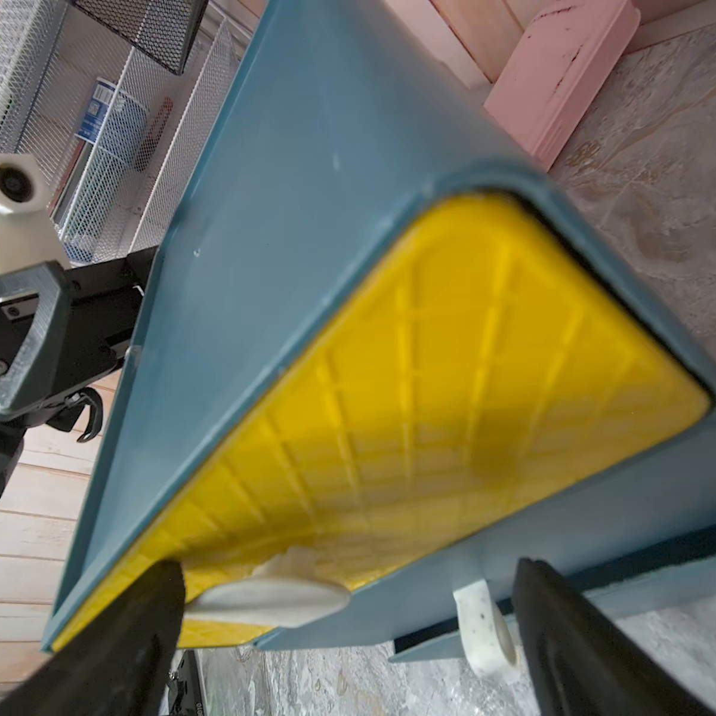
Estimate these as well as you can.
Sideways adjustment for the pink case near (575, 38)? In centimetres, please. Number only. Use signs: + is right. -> 16.3
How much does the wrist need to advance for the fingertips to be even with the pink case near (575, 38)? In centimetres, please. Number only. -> 30.1
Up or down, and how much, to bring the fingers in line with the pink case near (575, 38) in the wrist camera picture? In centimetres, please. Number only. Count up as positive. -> 15.1
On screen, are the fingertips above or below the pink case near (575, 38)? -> below
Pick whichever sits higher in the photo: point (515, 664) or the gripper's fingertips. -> the gripper's fingertips
